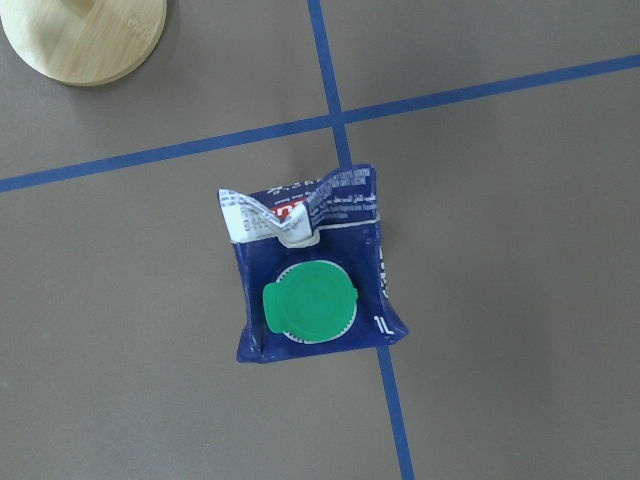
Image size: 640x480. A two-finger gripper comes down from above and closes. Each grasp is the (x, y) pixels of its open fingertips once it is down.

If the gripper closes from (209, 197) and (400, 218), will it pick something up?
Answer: Yes

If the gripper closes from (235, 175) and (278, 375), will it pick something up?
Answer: Yes

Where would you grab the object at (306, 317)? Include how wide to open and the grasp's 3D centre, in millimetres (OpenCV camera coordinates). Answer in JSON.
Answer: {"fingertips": [[221, 277], [403, 251]], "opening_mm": 79, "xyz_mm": [-3, 9, 199]}

